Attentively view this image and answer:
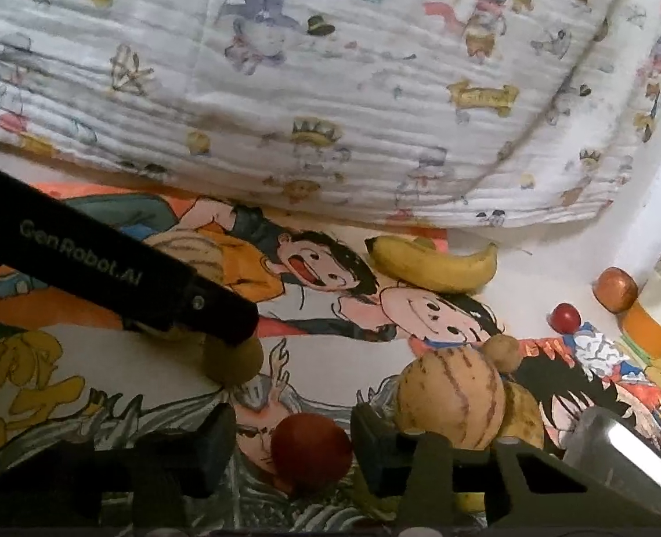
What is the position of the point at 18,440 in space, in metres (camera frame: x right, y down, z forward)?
(-0.106, 0.057, 0.111)

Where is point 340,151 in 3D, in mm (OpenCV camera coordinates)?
(8, -84, 306)

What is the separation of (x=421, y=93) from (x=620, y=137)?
0.288 metres

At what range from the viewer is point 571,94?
0.371 metres

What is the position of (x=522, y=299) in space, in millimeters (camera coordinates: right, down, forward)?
(200, 29, 421)

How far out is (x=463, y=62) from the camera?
294mm

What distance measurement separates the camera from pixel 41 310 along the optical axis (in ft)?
0.572

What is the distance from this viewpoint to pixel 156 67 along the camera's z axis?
233 mm

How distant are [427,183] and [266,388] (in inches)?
9.08

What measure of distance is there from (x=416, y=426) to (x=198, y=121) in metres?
0.219

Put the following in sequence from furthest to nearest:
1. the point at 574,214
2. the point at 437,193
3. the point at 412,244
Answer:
the point at 574,214 > the point at 437,193 > the point at 412,244

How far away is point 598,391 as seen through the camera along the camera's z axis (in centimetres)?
31.6

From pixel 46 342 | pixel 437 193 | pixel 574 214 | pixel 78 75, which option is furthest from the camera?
pixel 574 214

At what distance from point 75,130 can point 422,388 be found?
0.259 metres

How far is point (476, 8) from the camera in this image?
10.65 inches

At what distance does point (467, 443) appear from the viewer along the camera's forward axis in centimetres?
16.5

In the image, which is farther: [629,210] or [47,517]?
[629,210]

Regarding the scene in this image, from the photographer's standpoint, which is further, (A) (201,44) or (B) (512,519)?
(A) (201,44)

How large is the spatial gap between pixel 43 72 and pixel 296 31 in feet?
0.536

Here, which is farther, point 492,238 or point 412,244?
point 492,238

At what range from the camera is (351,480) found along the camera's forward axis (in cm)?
16.1

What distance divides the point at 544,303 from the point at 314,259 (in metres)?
0.281

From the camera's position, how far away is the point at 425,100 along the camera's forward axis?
30.3cm
